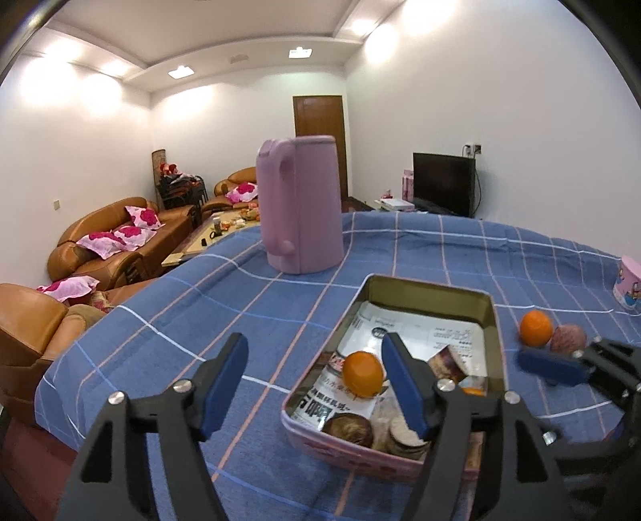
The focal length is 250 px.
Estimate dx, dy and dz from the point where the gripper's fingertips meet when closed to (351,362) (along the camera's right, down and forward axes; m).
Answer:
(0.030, 0.035, 0.054)

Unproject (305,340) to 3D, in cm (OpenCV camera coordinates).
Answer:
(-0.9, 7.1, 25.6)

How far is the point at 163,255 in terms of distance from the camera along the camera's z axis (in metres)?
2.06

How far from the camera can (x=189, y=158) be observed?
3550 millimetres

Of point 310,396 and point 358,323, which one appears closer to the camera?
point 310,396

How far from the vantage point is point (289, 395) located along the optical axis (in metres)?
0.14

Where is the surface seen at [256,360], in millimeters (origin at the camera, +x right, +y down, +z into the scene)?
(-57, 87, 231)

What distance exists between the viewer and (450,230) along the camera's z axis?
1.348 ft

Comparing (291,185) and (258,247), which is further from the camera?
(258,247)

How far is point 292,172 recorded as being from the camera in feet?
1.06

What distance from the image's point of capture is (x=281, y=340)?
0.26 meters

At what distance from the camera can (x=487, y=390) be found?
6.23 inches

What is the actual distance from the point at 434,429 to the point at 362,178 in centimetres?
410.7

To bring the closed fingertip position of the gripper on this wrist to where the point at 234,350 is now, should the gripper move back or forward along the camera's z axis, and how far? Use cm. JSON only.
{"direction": "back", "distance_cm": 3.2}

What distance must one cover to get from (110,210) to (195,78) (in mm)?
2886

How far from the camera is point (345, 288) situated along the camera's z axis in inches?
13.59

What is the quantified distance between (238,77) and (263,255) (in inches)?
175.75

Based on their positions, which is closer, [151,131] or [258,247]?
[258,247]

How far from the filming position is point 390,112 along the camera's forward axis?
2.36 m

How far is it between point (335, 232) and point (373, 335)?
20.8 centimetres

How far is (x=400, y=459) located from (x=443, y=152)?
7.330ft

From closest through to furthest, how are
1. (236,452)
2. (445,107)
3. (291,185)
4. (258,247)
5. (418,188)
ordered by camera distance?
(236,452) < (291,185) < (258,247) < (445,107) < (418,188)

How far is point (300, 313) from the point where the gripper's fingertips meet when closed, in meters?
0.17

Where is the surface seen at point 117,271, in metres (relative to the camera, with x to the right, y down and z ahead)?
(-1.431, -0.015, 1.363)

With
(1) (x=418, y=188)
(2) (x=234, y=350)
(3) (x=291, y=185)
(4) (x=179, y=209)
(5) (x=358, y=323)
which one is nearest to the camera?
(2) (x=234, y=350)

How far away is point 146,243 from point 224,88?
3.16 m

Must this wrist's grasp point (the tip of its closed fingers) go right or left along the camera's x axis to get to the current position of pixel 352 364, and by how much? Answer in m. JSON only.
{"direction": "right", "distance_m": 0.031}
